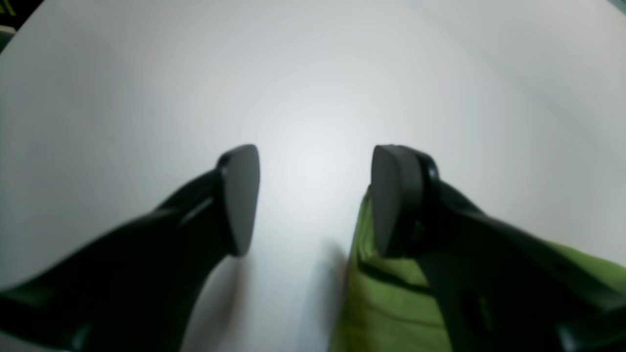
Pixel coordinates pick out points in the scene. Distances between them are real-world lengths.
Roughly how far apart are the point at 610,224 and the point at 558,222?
4.5 centimetres

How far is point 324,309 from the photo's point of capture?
16.4cm

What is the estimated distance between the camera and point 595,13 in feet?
0.974

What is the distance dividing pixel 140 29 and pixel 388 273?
0.938 feet

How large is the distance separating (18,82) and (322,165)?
24.3cm

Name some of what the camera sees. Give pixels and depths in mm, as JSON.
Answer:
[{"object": "T-shirt", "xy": [386, 303], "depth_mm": 159}]

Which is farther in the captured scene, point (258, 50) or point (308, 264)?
point (258, 50)

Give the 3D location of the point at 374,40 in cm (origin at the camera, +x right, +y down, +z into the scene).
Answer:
(5.5, -13.3, 25.6)

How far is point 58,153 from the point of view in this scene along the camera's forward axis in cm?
18.7

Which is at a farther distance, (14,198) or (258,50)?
(258,50)

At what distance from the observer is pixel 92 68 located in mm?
213

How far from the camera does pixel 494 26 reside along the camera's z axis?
0.276 m

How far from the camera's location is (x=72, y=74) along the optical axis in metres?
0.209

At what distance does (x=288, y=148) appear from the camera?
20.6cm

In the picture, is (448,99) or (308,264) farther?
(448,99)

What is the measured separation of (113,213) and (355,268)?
0.164 metres

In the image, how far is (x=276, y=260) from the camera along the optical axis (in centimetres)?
17.4

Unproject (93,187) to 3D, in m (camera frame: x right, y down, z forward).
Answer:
(-0.155, 0.006, 0.181)
